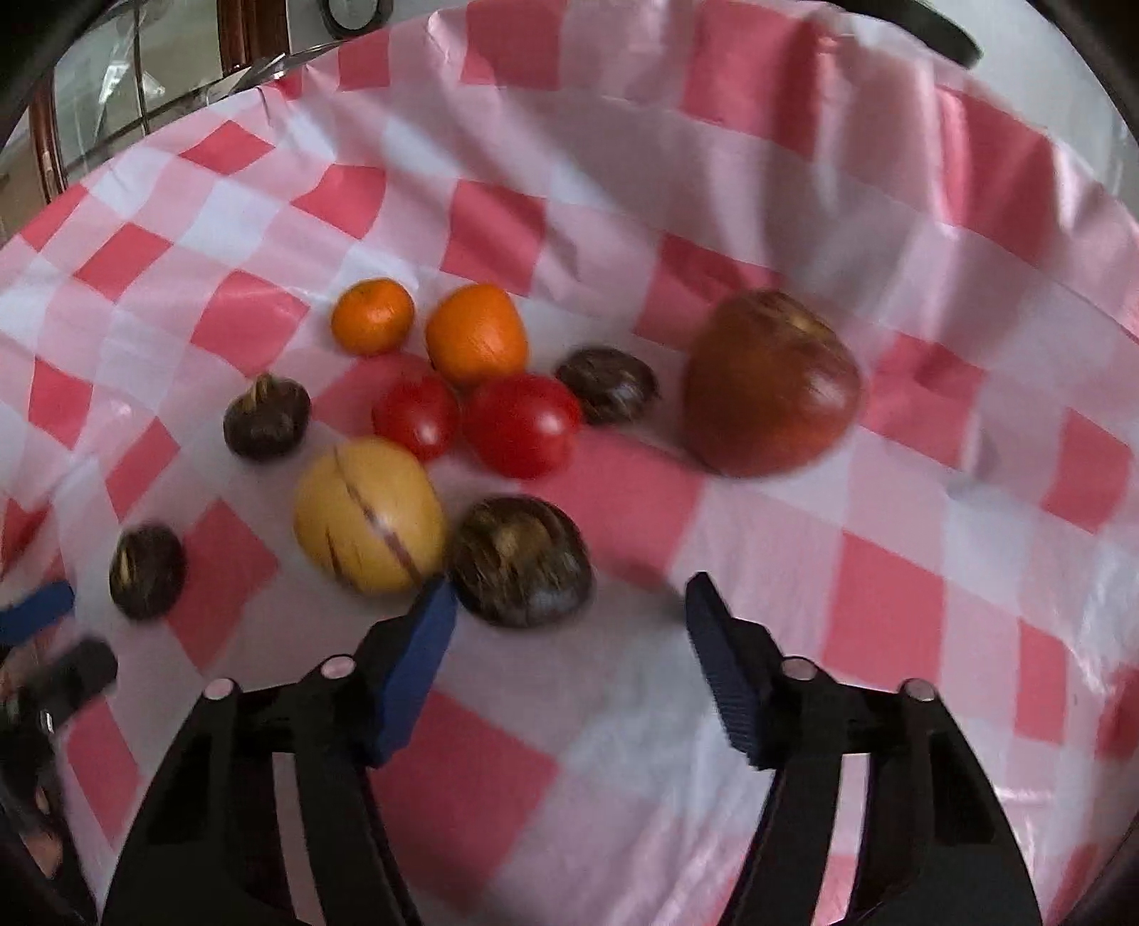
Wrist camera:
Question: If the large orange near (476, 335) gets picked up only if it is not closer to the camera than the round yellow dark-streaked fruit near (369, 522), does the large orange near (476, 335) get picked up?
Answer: yes

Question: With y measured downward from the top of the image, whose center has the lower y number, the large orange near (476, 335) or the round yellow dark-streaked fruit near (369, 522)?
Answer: the large orange

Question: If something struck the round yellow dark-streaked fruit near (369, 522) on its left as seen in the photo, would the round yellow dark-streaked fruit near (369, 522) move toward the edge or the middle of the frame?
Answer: the middle

